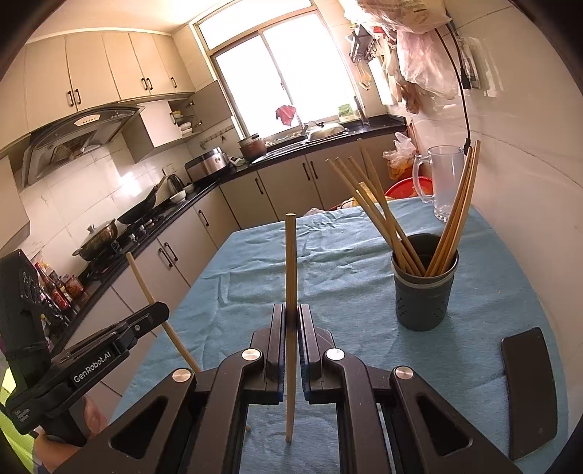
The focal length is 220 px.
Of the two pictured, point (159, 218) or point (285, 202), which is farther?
point (285, 202)

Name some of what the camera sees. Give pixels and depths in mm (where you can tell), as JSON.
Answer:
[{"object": "dark round holder", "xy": [424, 288], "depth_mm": 193}, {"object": "clear glass mug", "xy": [443, 182]}, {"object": "flat black phone", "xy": [529, 391]}]

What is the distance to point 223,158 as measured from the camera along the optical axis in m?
1.62

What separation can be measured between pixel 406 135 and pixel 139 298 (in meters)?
1.76

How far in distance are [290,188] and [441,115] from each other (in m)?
1.12

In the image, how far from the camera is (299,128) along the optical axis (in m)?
1.81

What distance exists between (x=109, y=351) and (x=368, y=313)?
1.000 feet

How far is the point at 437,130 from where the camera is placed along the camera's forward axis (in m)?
0.66

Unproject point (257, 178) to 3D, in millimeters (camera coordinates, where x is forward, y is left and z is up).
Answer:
(1547, 216, 536)

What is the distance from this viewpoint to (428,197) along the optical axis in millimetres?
416

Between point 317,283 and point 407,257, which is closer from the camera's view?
point 407,257

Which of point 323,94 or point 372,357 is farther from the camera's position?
point 323,94

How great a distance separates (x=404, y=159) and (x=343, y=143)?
0.42 m

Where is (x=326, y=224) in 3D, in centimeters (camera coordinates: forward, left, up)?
(54.7, -9.6, 7.0)

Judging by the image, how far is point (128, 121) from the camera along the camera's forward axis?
3.443ft

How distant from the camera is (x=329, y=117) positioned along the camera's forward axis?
1686 millimetres

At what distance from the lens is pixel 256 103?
176.3cm

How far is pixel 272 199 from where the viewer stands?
162.7 cm
